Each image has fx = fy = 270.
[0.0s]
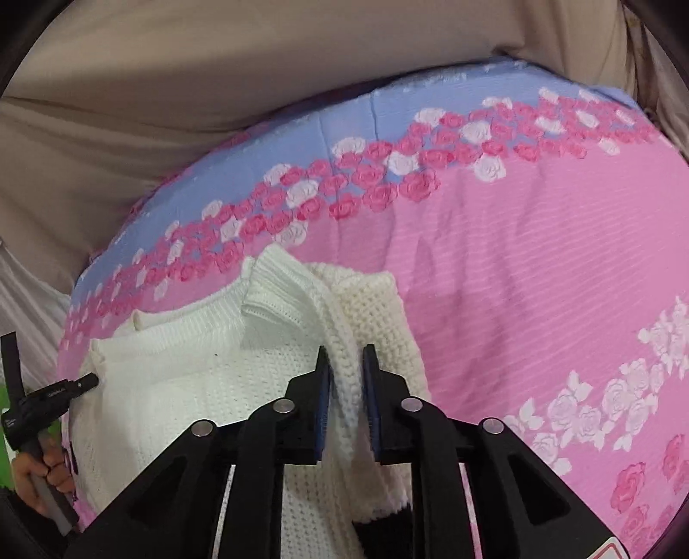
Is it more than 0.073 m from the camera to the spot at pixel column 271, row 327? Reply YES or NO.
YES
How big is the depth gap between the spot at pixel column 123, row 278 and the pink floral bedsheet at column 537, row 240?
Looks like 0.198 m.
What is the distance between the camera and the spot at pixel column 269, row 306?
0.163 m from the camera.
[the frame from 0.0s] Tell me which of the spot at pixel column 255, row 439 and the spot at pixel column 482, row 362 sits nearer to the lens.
The spot at pixel column 255, row 439 is nearer the lens.
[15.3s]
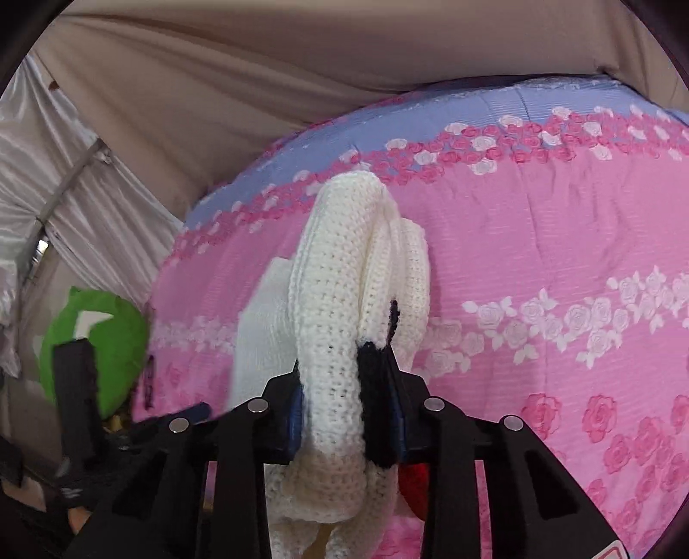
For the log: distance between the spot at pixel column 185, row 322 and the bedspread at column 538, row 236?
Best guess: 0.568 m.
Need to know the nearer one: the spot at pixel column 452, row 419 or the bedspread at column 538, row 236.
Closer: the spot at pixel column 452, row 419
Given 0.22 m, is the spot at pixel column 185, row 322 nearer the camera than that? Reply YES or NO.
NO
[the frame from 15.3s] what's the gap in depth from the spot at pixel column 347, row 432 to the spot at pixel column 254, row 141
By about 0.572 m.
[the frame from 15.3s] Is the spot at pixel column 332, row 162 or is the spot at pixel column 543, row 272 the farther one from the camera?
The more distant is the spot at pixel column 332, row 162.
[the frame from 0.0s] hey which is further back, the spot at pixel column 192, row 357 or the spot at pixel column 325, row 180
The spot at pixel column 325, row 180 is further away.
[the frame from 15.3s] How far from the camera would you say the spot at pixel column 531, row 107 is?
Roughly 0.278 m from the viewpoint.
